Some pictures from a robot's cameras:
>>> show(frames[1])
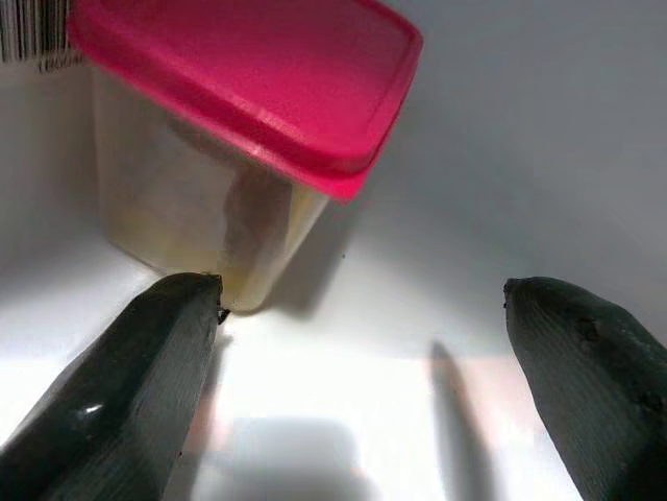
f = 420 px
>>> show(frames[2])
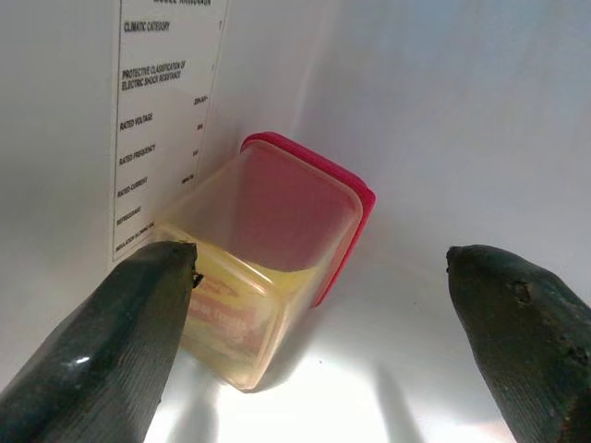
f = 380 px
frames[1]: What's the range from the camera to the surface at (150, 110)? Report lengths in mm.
89 millimetres.
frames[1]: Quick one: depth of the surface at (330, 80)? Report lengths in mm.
93 millimetres.
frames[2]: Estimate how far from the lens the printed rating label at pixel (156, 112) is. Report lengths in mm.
100 millimetres.
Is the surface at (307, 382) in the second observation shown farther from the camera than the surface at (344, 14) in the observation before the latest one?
Yes.
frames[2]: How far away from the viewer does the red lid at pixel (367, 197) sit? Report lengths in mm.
177 millimetres.
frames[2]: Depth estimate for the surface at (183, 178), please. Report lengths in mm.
132 millimetres.
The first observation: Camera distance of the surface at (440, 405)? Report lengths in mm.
133 millimetres.
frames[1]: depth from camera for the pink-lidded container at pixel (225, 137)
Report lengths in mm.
81 millimetres.
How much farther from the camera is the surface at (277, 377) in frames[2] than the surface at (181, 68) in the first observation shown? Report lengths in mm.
95 millimetres.
